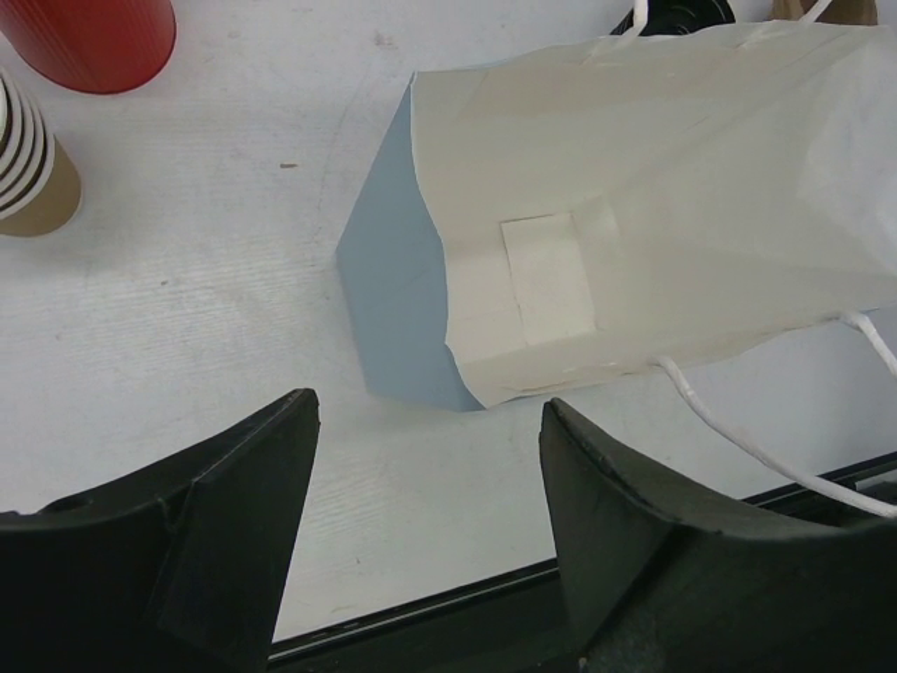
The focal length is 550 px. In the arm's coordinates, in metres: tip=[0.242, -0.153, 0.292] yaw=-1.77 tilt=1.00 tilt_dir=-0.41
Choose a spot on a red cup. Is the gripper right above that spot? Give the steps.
Red cup: at (91, 34)
Spot straight below the gripper: (329, 391)
Offset right in the picture ≈ -0.149 m
Offset up in the picture ≈ 0.207 m
Picture right, in the arm's axes = (cos(yaw), sin(yaw)) = (cos(-1.77), sin(-1.77)) = (-0.198, -0.980)
Picture up, in the arm's axes = (-sin(yaw), cos(yaw)) = (0.980, -0.198)
Move = offset right × picture right + offset up × picture up = -0.149 × (-0.198, -0.980) + 0.207 × (0.980, -0.198) = (0.232, 0.105) m
Target = tip + move = (0.242, -0.153) + (0.232, 0.105) = (0.474, -0.048) m
Distance to move = √(0.232² + 0.105²) = 0.255 m
Lined up (within 0.02 m)? 0.255 ≥ 0.02, so no
